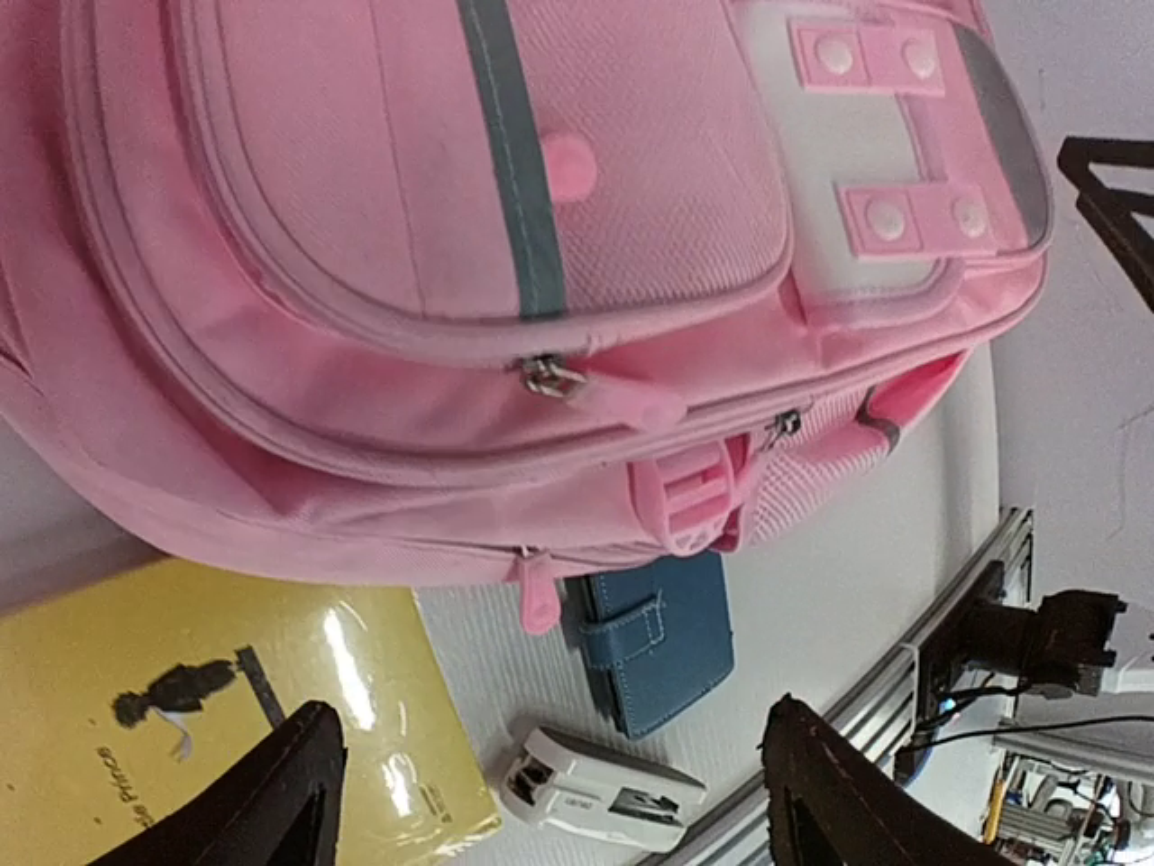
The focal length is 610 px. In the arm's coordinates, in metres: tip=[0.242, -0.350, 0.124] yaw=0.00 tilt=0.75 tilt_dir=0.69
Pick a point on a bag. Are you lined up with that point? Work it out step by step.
Bag: pixel (531, 293)
Going straight down, the gripper lands at: (361, 588)
Offset right in the image ~ 0.007 m
Offset up in the image ~ 0.076 m
Image right, in the arm's axes = (cos(yaw), sin(yaw)) = (cos(0.00), sin(0.00)) = (1.000, 0.000)
Image up, in the arm's axes = (-sin(yaw), cos(yaw)) = (0.000, 1.000)
Move = offset right * image right + offset up * image up = 0.007 * (1.000, 0.000) + 0.076 * (0.000, 1.000) = (0.007, 0.076) m
Goal = tip + move = (0.242, -0.350) + (0.007, 0.076) = (0.249, -0.274) m
Distance to move = sqrt(0.007**2 + 0.076**2) = 0.076 m
Lined up (within 0.02 m)? 0.076 >= 0.02, so no
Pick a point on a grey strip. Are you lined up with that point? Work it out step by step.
Grey strip: pixel (514, 143)
Going straight down, the gripper lands at: (361, 588)
Offset right in the image ~ 0.002 m
Offset up in the image ~ 0.105 m
Image right, in the arm's axes = (cos(yaw), sin(yaw)) = (cos(0.00), sin(0.00)) = (1.000, 0.000)
Image up, in the arm's axes = (-sin(yaw), cos(yaw)) = (0.000, 1.000)
Move = offset right * image right + offset up * image up = 0.002 * (1.000, 0.000) + 0.105 * (0.000, 1.000) = (0.002, 0.105) m
Goal = tip + move = (0.242, -0.350) + (0.002, 0.105) = (0.244, -0.245) m
Distance to move = sqrt(0.002**2 + 0.105**2) = 0.105 m
Lined up (within 0.02 m)? 0.105 >= 0.02, so no
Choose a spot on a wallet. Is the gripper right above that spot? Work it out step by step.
Wallet: pixel (655, 630)
Going straight down, the gripper lands at: (361, 588)
Offset right in the image ~ 0.116 m
Offset up in the image ~ -0.033 m
Image right, in the arm's axes = (cos(yaw), sin(yaw)) = (cos(0.00), sin(0.00)) = (1.000, 0.000)
Image up, in the arm's axes = (-sin(yaw), cos(yaw)) = (0.000, 1.000)
Move = offset right * image right + offset up * image up = 0.116 * (1.000, 0.000) + (-0.033) * (0.000, 1.000) = (0.116, -0.033) m
Goal = tip + move = (0.242, -0.350) + (0.116, -0.033) = (0.358, -0.383) m
Distance to move = sqrt(0.116**2 + (-0.033)**2) = 0.121 m
Lined up (within 0.02 m)? 0.121 >= 0.02, so no
